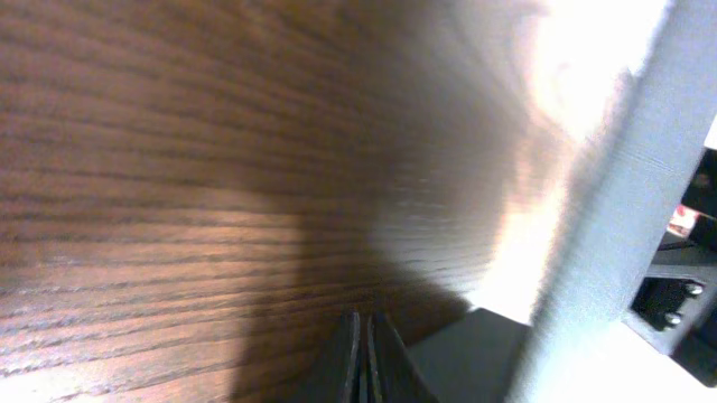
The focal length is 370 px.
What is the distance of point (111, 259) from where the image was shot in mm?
95

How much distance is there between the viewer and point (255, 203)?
123 mm

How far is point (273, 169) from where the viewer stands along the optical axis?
125mm

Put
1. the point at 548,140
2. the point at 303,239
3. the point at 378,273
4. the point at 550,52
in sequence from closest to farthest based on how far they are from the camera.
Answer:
1. the point at 303,239
2. the point at 378,273
3. the point at 550,52
4. the point at 548,140

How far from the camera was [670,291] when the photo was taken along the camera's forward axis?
0.696ft

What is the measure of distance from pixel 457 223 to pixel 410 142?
79 millimetres

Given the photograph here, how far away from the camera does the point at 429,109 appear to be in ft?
0.612

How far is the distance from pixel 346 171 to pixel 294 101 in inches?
1.50

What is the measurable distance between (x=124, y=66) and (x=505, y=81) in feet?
0.740

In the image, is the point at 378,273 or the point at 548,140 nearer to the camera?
the point at 378,273

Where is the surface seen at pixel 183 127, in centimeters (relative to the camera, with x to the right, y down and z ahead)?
(-5.0, -2.1, 10.1)

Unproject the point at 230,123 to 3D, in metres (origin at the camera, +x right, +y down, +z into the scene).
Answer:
(-0.040, -0.024, 0.111)

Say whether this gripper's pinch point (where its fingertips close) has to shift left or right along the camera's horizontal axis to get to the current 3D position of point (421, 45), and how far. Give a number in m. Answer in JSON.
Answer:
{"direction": "right", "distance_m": 0.029}

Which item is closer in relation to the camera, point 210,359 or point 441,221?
point 210,359

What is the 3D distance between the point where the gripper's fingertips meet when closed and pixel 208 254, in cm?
5.4

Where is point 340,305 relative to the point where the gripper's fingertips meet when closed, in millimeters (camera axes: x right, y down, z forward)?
(-9, 13, 70)

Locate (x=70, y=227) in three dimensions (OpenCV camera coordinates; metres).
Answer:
(-0.070, 0.006, 0.087)

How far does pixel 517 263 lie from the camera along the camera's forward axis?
0.337m

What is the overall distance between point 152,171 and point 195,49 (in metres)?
0.035

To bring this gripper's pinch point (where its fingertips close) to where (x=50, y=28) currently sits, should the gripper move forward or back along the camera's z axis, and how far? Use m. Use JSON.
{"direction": "back", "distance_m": 0.018}

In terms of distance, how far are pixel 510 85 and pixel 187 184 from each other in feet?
0.735

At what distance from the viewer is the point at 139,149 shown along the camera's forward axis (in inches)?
3.71

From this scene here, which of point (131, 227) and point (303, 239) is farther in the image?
point (303, 239)

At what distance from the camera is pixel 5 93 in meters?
0.074

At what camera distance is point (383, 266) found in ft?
0.603

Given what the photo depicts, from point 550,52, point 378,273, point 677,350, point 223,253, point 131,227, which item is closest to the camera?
point 131,227

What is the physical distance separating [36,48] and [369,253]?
0.439ft
